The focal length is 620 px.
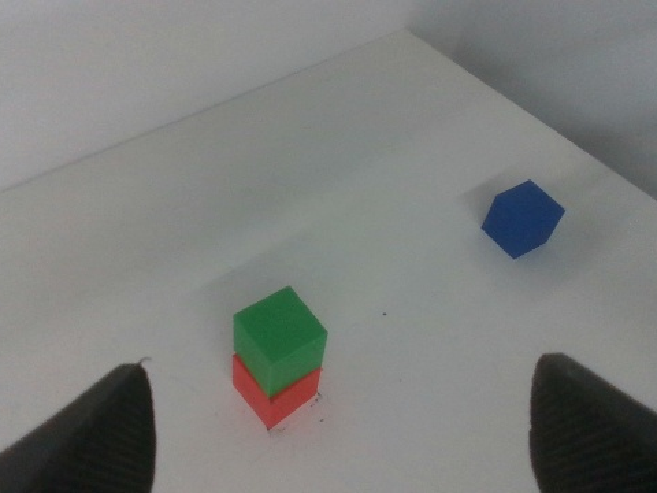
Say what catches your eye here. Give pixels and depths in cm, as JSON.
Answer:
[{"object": "red cube", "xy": [273, 410], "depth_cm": 48.1}, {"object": "blue cube", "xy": [523, 218], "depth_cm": 61.5}, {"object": "green cube", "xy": [281, 330], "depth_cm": 43.6}]

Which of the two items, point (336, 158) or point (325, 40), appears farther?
point (325, 40)

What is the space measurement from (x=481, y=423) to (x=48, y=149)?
0.508 m

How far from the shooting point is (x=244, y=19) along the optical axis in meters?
0.716

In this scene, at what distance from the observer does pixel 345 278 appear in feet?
2.030

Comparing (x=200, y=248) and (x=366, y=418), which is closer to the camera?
(x=366, y=418)

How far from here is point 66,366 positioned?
530 mm

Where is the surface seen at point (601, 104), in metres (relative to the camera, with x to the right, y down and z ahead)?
(0.392, -0.204, 0.900)

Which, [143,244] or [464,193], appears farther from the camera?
[464,193]

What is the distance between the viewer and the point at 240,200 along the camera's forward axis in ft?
2.234

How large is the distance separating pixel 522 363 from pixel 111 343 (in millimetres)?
373

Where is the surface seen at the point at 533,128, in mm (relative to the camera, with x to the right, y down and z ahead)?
(261, -151, 797)

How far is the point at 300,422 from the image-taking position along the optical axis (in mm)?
517

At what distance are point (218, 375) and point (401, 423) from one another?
16.3 centimetres

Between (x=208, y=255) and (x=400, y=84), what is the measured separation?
37.8 cm

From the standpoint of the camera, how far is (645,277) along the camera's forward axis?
0.661m

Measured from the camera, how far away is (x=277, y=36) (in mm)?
768

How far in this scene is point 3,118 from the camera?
59.1cm
